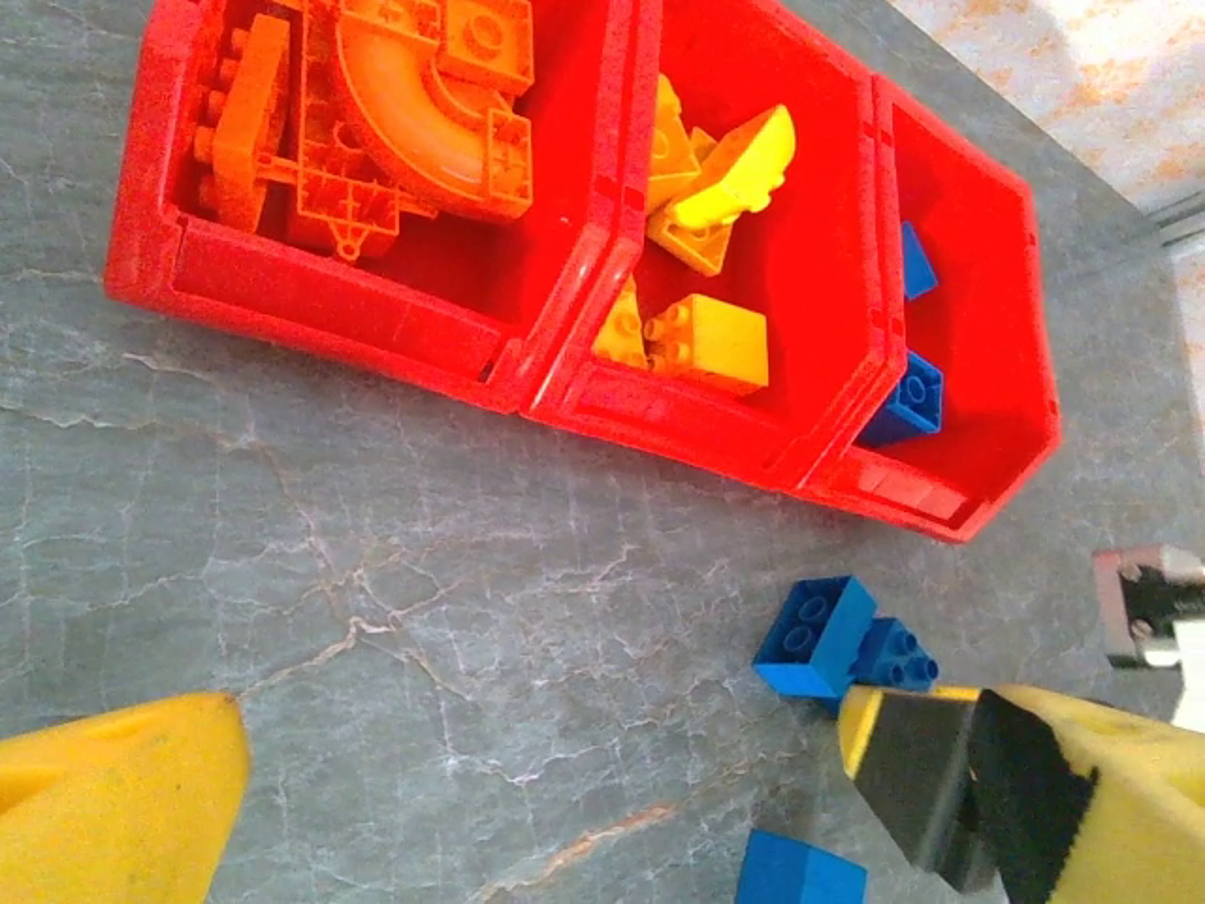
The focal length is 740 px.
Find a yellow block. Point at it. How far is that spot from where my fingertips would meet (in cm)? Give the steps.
Where the fingertips would meet: at (602, 727), depth ≈ 9.4 cm
Yellow block: at (708, 339), depth ≈ 28.9 cm
Forward = object depth - fingertip depth = 28.9 - 9.4 = 19.5 cm
Right of the fingertips ≈ 4.4 cm
Down from the fingertips ≈ -7.9 cm
Straight-line distance = √(forward² + right² + down²) = √(19.5² + 4.4² + (-7.9)²) = 21.5 cm
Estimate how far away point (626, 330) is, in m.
0.292
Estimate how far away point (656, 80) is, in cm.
23.9
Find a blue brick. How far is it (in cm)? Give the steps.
Location: (784, 871)
Edges: (742, 867), (861, 867)
Size in pixels = 861 - 742 = 119 px
True size ≈ 4.3 cm
Distance = focal length · true size / size in pixels = 740 · 4.3 / 119 = 26.7 cm
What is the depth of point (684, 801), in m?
0.277
